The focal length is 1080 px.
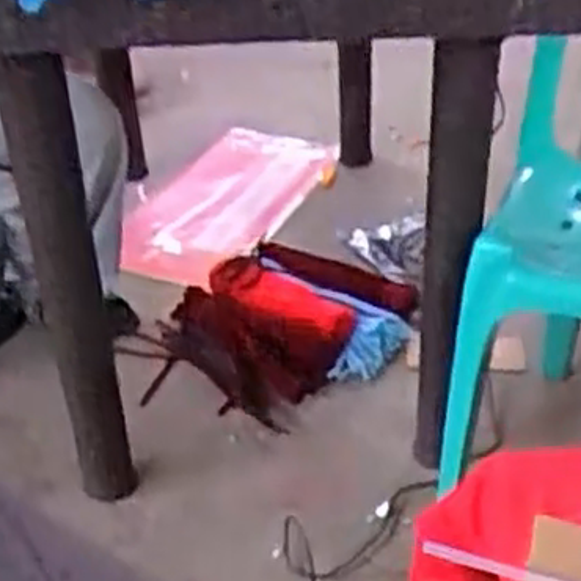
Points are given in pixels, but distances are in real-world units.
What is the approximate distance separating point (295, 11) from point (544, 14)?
247 millimetres

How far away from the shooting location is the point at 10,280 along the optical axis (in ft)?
6.233

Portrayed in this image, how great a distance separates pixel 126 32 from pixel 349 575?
0.721 m

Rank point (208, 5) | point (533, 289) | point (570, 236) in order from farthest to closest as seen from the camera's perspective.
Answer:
point (570, 236) → point (533, 289) → point (208, 5)

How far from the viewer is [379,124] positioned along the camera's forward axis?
233.0cm

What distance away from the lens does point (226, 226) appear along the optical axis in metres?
2.335

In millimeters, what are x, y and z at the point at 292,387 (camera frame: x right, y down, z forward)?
(4, 156, 1741)

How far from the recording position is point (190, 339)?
187.7cm

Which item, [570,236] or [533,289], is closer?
[533,289]

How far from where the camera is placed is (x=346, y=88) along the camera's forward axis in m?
2.317

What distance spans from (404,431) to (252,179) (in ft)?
3.190

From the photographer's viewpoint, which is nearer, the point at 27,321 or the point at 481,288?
the point at 481,288

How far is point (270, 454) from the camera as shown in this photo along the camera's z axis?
5.301 ft

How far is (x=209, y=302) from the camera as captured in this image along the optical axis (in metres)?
1.899

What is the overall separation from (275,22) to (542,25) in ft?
0.874

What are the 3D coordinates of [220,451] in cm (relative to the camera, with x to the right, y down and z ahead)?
(-10.7, 24.8, 165.9)

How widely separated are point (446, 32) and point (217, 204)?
4.484 feet

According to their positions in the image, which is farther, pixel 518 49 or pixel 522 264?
pixel 518 49

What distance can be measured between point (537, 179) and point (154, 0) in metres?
0.602

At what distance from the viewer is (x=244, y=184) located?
7.889 feet

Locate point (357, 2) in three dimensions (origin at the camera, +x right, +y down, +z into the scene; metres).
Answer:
(0.065, -0.269, 1.053)

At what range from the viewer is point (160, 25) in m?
1.063

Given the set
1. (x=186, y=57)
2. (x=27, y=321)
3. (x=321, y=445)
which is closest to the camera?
(x=321, y=445)
